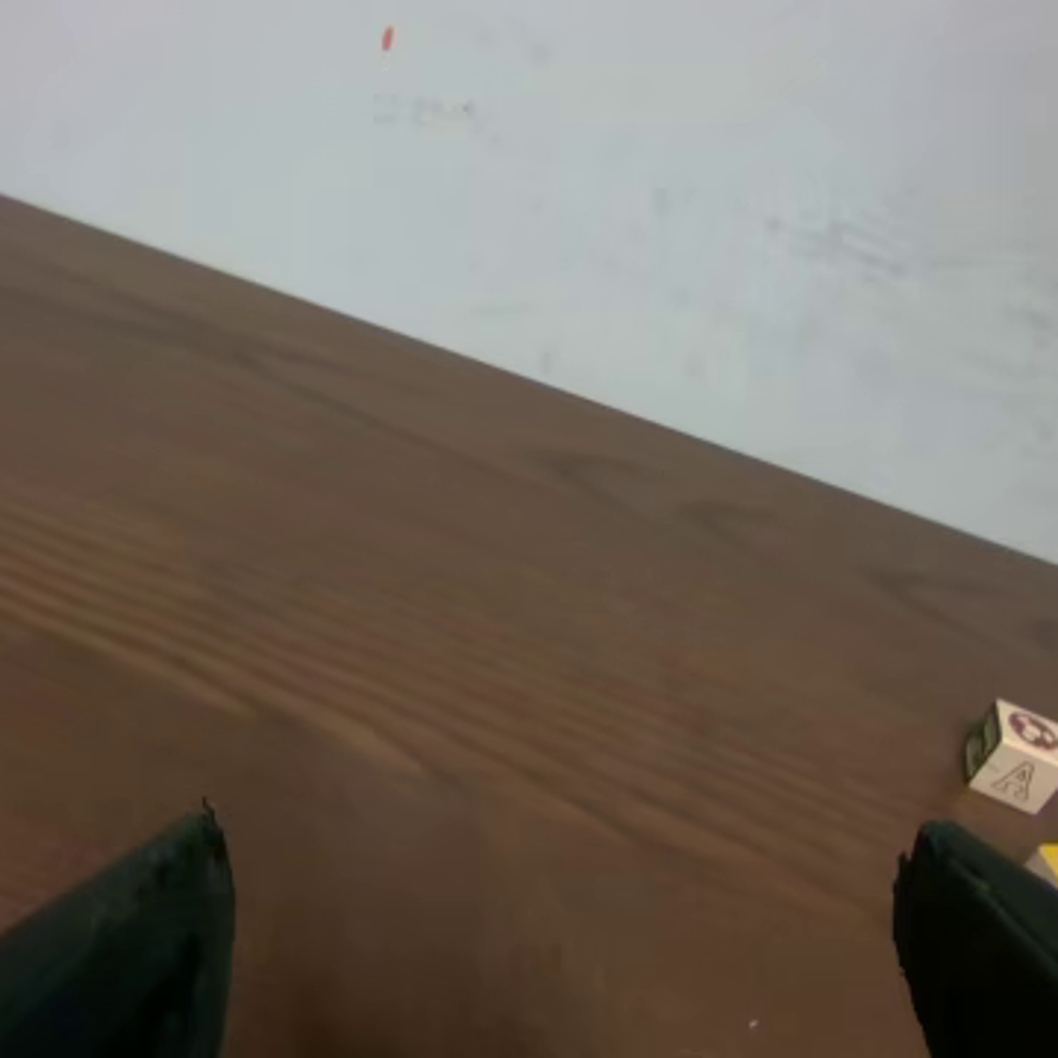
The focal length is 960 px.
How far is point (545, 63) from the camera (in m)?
0.529
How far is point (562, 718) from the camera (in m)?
0.366
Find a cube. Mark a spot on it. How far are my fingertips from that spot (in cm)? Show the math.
Where the fingertips would meet: at (559, 869), depth ≈ 9.5 cm
Cube: at (1015, 745), depth ≈ 39.1 cm
Forward = object depth − fingertip depth = 39.1 − 9.5 = 29.6 cm
Right of the fingertips ≈ 18.5 cm
Down from the fingertips ≈ 5.4 cm
Straight-line distance = √(forward² + right² + down²) = √(29.6² + 18.5² + 5.4²) = 35.3 cm
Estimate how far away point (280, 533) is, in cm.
40.7
